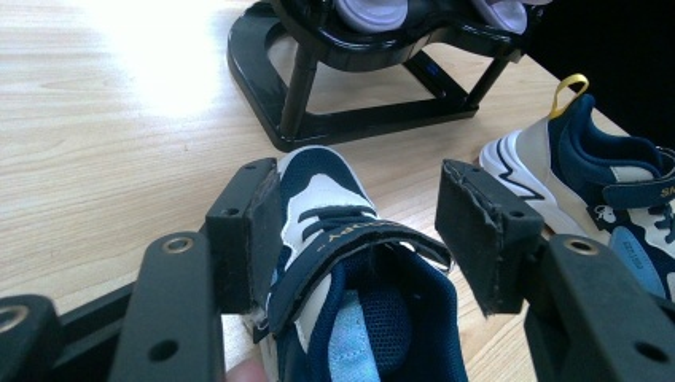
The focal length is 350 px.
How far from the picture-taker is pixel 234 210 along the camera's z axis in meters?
0.079

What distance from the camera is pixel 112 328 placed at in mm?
65

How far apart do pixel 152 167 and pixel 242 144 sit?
0.070m

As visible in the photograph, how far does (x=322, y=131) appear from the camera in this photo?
0.303 metres

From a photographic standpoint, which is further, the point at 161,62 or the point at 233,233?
the point at 161,62

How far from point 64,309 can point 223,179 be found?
0.392ft

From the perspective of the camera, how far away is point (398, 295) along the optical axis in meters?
0.166

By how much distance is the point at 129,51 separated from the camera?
31.1cm

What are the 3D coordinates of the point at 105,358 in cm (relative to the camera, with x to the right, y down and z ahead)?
(-4.2, 3.1, 6.3)

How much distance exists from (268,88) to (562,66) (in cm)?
74.7

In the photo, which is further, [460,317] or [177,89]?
[177,89]

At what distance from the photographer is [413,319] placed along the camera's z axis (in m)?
0.160

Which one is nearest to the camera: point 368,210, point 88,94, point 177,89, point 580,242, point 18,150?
point 580,242

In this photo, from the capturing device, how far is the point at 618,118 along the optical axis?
683 millimetres

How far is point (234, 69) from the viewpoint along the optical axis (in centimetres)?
32.7

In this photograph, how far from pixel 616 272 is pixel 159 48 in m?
0.374

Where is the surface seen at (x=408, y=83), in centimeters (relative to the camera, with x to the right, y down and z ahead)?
(8.7, -13.2, 42.4)

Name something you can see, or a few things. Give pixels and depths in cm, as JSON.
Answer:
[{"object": "shoe", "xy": [351, 303], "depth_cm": 15.9}]
